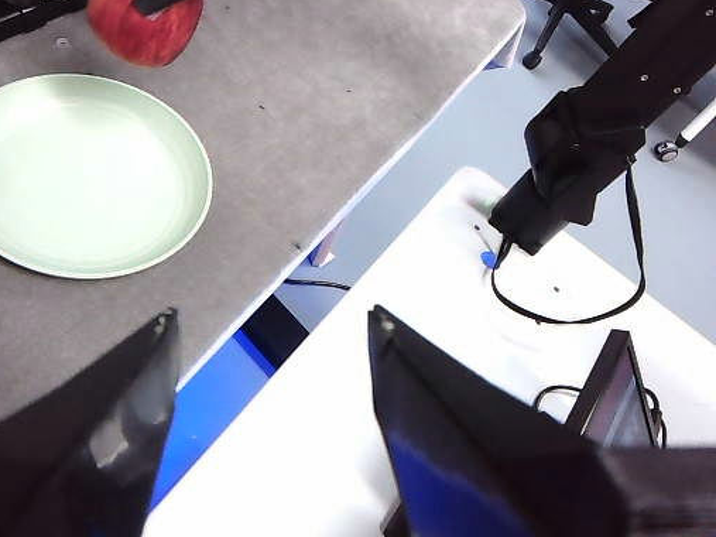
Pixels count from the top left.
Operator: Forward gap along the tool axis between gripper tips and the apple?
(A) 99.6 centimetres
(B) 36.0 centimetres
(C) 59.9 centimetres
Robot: B
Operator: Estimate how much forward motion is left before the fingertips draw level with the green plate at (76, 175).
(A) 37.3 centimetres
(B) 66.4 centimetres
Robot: A
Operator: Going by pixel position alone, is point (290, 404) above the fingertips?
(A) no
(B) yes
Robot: A
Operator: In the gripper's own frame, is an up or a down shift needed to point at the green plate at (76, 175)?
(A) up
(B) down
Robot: B
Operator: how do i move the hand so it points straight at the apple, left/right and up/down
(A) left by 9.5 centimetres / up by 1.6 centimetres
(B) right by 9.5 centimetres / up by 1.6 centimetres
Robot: A
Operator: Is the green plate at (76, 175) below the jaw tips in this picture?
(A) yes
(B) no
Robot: B
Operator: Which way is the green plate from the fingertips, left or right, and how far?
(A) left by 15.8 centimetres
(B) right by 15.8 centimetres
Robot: A
